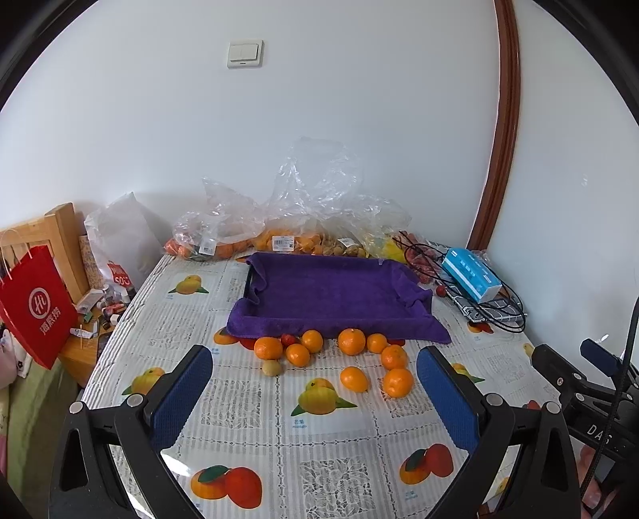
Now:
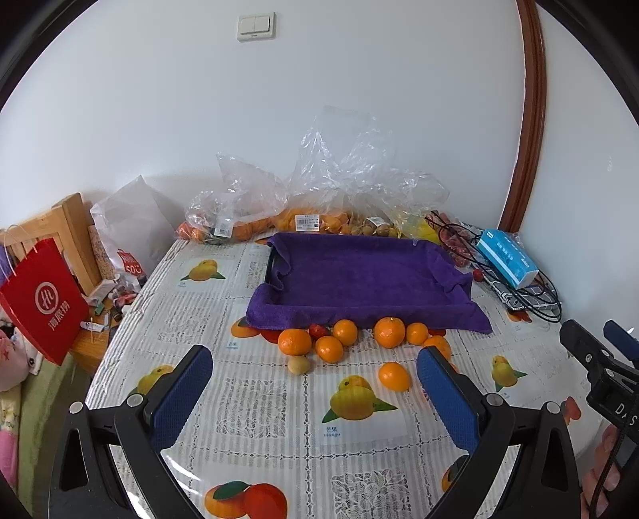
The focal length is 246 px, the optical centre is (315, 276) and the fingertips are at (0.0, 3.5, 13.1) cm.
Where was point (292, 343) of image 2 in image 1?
[265, 349]
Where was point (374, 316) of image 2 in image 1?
[337, 328]
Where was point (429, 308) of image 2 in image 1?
[388, 321]
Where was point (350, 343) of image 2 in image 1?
[316, 350]
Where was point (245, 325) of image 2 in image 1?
[226, 334]
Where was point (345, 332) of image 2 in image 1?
[311, 341]
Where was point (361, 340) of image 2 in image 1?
[326, 348]
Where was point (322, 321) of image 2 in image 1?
[292, 331]
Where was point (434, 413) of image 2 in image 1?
[391, 411]
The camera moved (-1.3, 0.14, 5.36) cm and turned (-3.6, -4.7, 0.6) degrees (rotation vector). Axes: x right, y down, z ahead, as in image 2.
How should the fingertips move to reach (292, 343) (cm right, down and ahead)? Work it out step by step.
Match in image 1: (265, 349)
Lens distortion: too large to triangulate
Depth ≈ 28.5 cm
Right of the camera ≈ -2.8 cm
Down from the camera ≈ 8.0 cm
From the fingertips = (right, down, depth) - fingertips = (-2.8, 8.0, 28.5) - (0.0, 3.5, 13.1) = (-2.8, 4.5, 15.4) cm
Between the fingers? no
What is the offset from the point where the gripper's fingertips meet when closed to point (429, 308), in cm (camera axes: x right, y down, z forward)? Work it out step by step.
Match in image 1: (388, 321)
Lens distortion: too large to triangulate
Depth ≈ 33.0 cm
Right of the camera ≈ 16.6 cm
Down from the camera ≈ 4.7 cm
From the fingertips = (right, down, depth) - fingertips = (16.6, 4.7, 33.0) - (0.0, 3.5, 13.1) = (16.6, 1.2, 19.9) cm
Between the fingers? no
